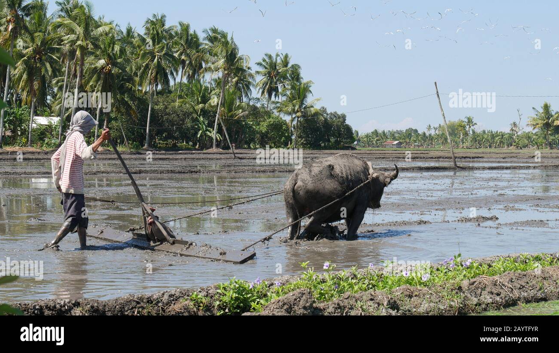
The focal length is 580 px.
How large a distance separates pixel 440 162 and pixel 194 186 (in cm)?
2772

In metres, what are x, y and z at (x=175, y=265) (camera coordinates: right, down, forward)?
(-1.36, 1.16, 7.57)

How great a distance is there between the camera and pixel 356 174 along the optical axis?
33.5 ft

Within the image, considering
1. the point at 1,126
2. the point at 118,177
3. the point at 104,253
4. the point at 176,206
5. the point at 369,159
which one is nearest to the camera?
the point at 104,253

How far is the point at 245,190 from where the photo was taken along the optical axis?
2048cm

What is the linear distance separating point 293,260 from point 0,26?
41.0 m

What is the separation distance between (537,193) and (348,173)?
1267cm

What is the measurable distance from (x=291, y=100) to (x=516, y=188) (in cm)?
4138

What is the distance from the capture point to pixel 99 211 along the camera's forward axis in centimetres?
1373

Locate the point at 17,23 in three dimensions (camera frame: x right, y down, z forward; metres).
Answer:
(-17.76, -10.42, 39.47)

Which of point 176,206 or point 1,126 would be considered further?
point 1,126

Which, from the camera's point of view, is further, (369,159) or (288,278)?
(369,159)

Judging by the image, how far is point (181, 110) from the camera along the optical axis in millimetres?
54405

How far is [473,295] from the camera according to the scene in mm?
5340

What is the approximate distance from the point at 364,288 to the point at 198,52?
184 ft

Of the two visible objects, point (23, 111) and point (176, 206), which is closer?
point (176, 206)

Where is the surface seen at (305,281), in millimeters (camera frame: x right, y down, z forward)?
(248, 985, 5468)

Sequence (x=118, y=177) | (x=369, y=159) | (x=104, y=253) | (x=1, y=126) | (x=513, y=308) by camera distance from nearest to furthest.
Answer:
(x=513, y=308)
(x=104, y=253)
(x=118, y=177)
(x=1, y=126)
(x=369, y=159)

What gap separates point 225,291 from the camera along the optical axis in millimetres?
4972

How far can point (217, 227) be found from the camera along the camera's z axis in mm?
11569

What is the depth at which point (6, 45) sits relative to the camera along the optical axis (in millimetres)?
39559

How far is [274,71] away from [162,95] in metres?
16.2

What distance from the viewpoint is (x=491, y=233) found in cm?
1105
